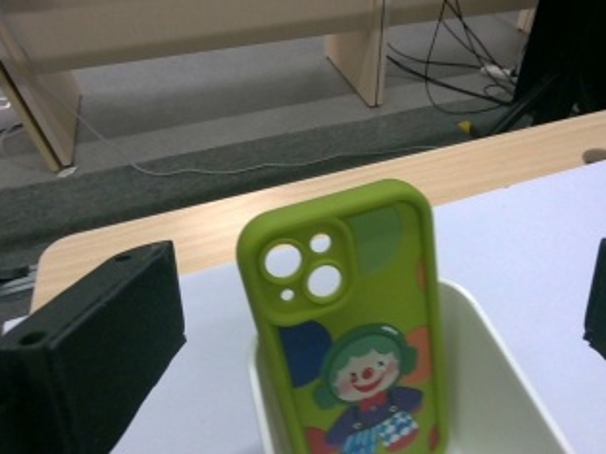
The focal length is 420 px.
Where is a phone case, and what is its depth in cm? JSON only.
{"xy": [337, 251], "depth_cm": 15.3}
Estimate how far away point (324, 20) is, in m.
1.493
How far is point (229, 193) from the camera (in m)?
1.387
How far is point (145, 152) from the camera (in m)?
1.542
